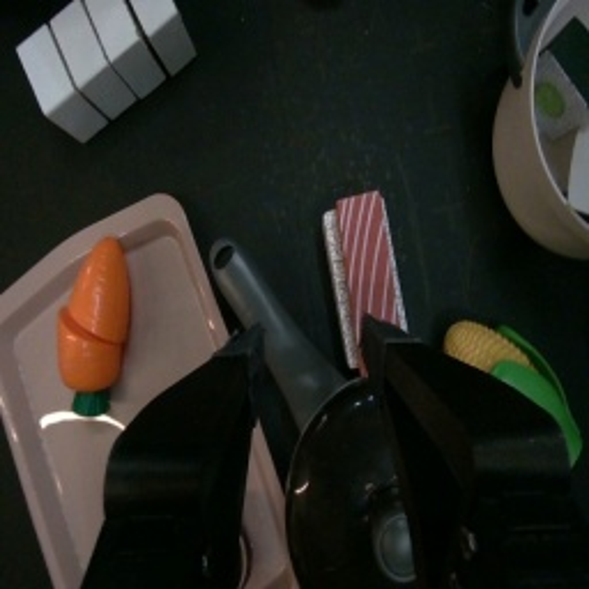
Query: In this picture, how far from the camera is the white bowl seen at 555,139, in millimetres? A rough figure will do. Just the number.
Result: 214
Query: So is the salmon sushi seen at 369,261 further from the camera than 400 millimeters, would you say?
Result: No
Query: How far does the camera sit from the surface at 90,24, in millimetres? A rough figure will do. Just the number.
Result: 214
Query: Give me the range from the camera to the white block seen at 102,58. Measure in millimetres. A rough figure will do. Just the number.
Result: 214
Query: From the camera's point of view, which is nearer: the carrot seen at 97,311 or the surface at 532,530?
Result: surface at 532,530
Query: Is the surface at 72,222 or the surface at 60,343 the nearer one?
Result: surface at 60,343
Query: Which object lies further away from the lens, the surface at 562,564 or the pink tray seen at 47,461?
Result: pink tray seen at 47,461
